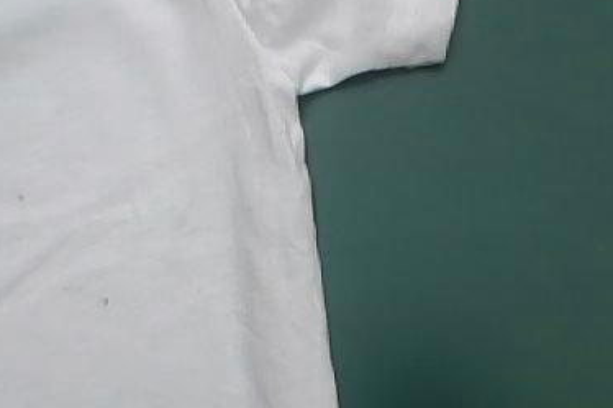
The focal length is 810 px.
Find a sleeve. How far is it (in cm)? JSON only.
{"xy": [333, 20], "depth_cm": 31.5}
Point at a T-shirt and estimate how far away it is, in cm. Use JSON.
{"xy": [79, 305], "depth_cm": 31.0}
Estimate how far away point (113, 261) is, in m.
0.311
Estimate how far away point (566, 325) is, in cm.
29.8
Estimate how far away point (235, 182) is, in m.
0.312
